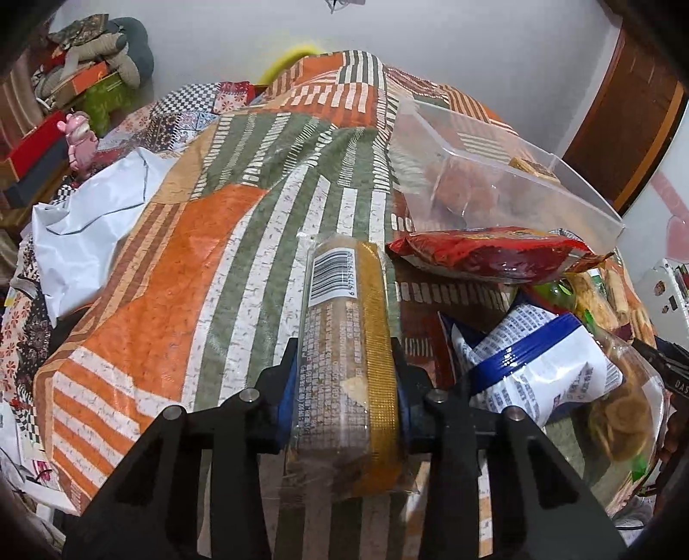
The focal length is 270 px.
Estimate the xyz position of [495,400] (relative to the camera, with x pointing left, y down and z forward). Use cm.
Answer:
(-5.5, 4.5, 7.8)

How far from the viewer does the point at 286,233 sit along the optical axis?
0.555 feet

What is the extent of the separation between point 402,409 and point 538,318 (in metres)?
0.07

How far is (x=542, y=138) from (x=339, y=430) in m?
2.40

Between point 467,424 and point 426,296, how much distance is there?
0.10 m

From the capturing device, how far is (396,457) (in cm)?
6.8

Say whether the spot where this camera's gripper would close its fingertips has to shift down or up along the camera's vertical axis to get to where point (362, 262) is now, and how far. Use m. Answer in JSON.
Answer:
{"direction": "up", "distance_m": 0.042}

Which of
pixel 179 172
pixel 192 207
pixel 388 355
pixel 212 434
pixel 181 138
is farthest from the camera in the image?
pixel 181 138

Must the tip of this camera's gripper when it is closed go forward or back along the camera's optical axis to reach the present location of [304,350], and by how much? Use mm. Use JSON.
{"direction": "back", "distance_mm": 33}

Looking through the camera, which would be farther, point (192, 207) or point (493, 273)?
point (192, 207)

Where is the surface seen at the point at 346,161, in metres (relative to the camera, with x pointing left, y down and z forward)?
(-0.001, -0.107, 0.226)

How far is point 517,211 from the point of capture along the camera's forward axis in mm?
157

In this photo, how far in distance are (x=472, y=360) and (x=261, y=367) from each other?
0.09 m

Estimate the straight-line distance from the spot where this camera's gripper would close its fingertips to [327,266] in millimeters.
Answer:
42

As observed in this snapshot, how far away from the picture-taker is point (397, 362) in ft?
0.32

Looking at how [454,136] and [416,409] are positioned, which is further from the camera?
[454,136]

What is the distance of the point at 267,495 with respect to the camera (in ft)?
0.27

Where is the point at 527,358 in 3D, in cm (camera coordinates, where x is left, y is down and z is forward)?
(-7.0, 3.1, 8.0)

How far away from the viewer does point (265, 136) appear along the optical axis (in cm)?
23.2

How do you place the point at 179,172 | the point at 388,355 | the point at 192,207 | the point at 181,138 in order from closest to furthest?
1. the point at 388,355
2. the point at 192,207
3. the point at 179,172
4. the point at 181,138

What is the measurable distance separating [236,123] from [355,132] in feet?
0.45

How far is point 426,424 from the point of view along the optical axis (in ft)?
0.23

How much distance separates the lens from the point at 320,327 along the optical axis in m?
0.10

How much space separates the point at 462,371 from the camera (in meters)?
0.10

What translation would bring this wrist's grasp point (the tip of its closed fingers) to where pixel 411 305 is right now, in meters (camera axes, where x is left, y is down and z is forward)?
(-0.037, -0.020, 0.017)

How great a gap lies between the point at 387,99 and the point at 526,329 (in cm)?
48.9
